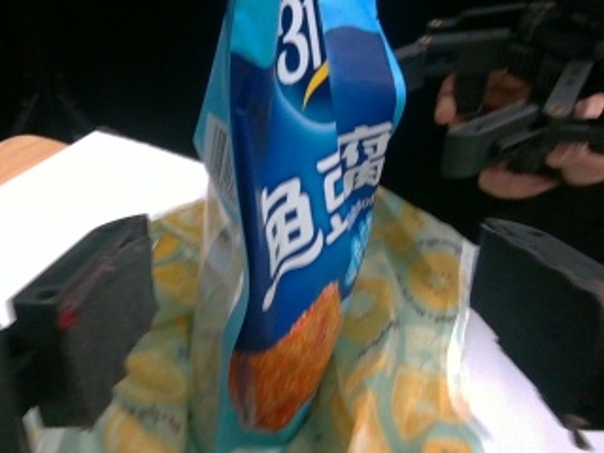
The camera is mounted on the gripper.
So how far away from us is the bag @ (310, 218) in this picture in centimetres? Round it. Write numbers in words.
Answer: sixteen centimetres
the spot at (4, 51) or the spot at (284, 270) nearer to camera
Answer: the spot at (284, 270)
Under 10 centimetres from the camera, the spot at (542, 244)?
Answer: yes
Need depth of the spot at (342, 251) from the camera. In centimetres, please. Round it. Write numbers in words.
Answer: eighteen centimetres
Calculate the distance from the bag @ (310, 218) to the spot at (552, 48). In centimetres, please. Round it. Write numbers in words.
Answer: sixteen centimetres
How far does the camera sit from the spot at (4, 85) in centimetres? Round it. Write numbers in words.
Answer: one hundred fifteen centimetres
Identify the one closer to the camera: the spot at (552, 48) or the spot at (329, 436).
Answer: the spot at (329, 436)
